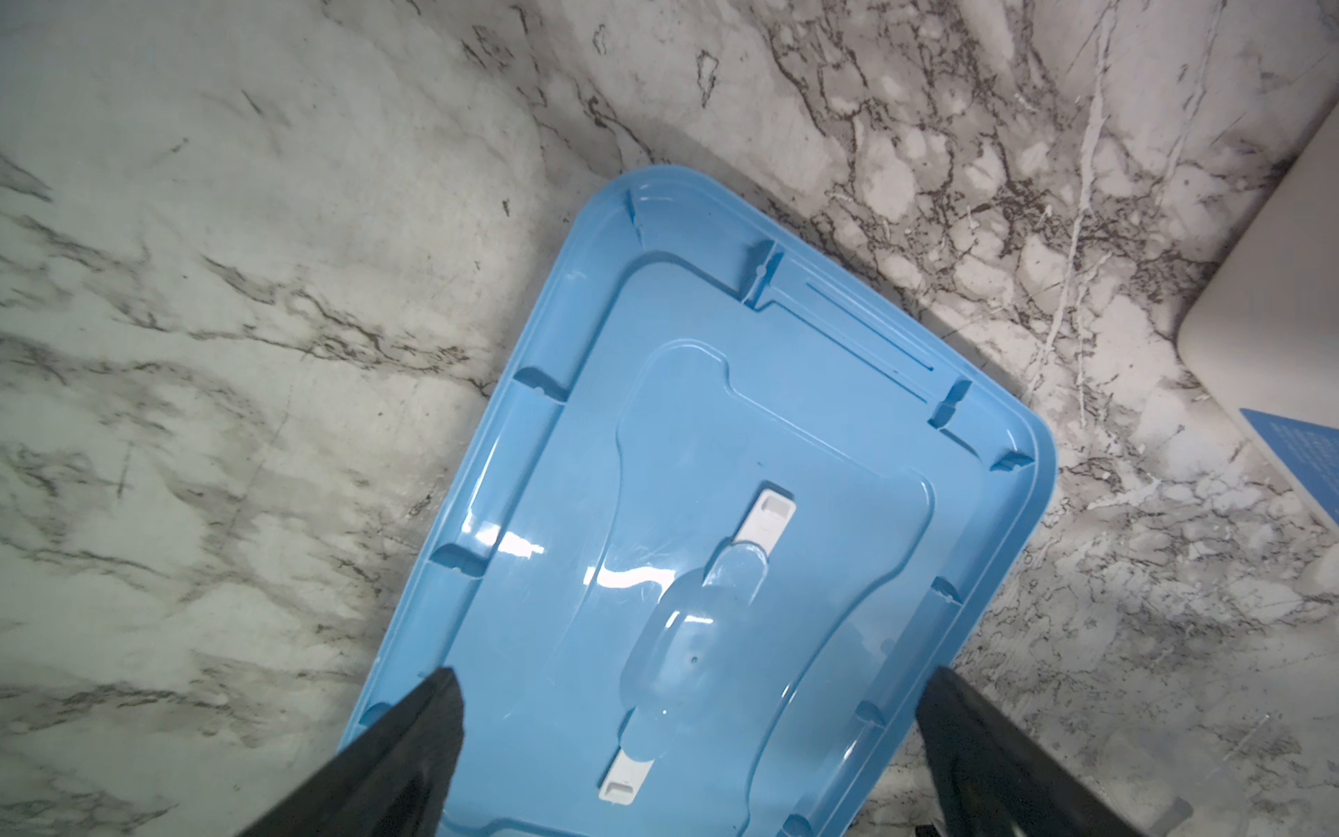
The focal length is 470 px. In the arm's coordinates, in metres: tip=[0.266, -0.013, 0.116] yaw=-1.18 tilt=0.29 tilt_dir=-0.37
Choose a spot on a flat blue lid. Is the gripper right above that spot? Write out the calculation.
Flat blue lid: pixel (724, 434)
Going straight down, the gripper lands at: (631, 493)
Error right in the image ≈ 0.039 m
Error up in the image ≈ 0.022 m
Image right, in the arm's axes = (cos(yaw), sin(yaw)) = (cos(-1.18), sin(-1.18)) = (0.381, -0.925)
Image up, in the arm's axes = (-sin(yaw), cos(yaw)) = (0.925, 0.381)
Move = error right × image right + error up × image up = 0.039 × (0.381, -0.925) + 0.022 × (0.925, 0.381) = (0.035, -0.028) m
Target = tip + move = (0.266, -0.013) + (0.035, -0.028) = (0.301, -0.041) m
Distance to move = √(0.035² + (-0.028)²) = 0.045 m
Lined up (within 0.02 m)? 0.045 ≥ 0.02, so no
